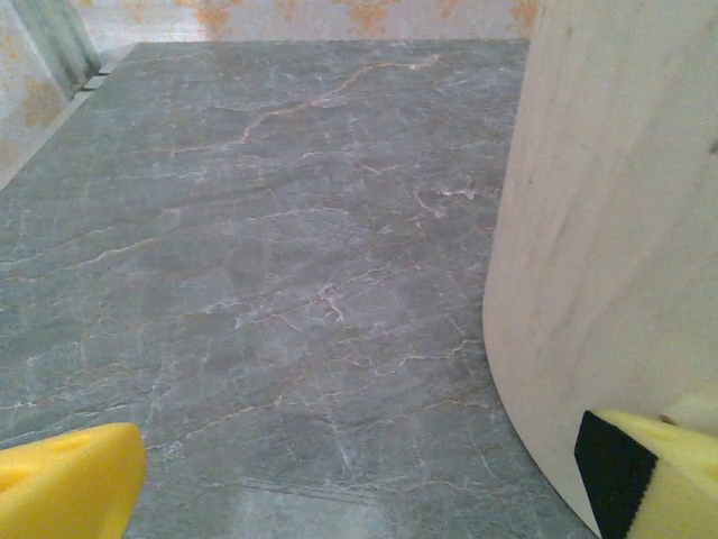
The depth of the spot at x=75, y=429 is 0.177 m.
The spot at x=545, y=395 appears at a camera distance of 0.134 m.
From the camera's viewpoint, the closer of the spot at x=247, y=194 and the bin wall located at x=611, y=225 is the bin wall located at x=611, y=225.
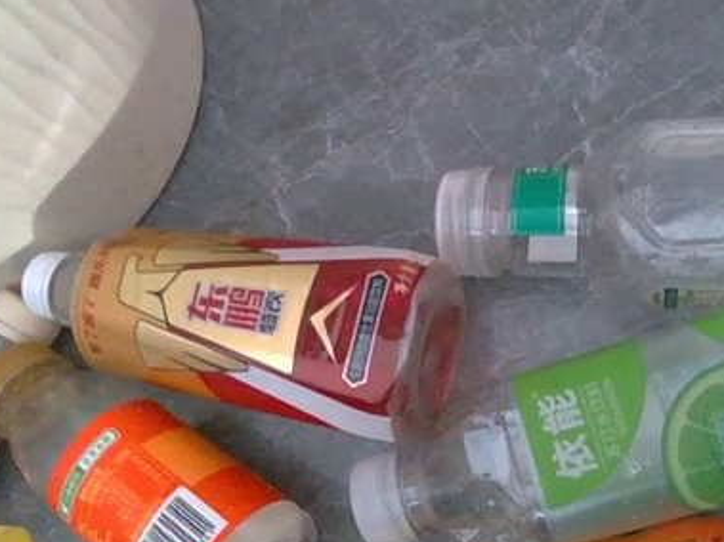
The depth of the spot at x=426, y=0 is 0.348 m.
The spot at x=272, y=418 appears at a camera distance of 0.318 m.
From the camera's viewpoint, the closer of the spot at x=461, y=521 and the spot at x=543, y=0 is the spot at x=461, y=521.
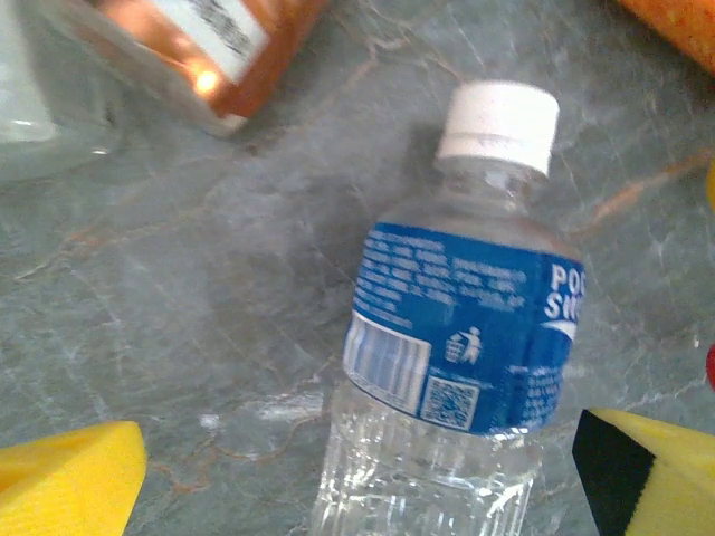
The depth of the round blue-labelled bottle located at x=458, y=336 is 0.104 m.
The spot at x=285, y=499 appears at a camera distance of 0.174 m.
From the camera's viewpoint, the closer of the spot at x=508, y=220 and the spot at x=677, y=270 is the spot at x=508, y=220.
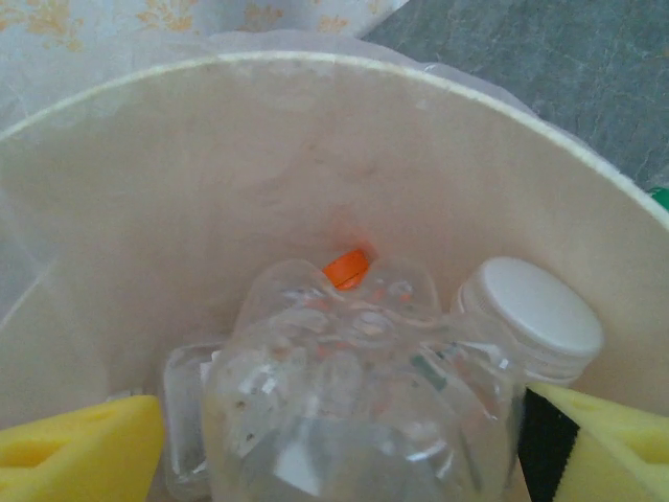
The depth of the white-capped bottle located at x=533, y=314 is 0.107 m.
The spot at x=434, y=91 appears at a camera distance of 0.108 m.
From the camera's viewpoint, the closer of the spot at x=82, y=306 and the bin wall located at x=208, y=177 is the bin wall located at x=208, y=177.
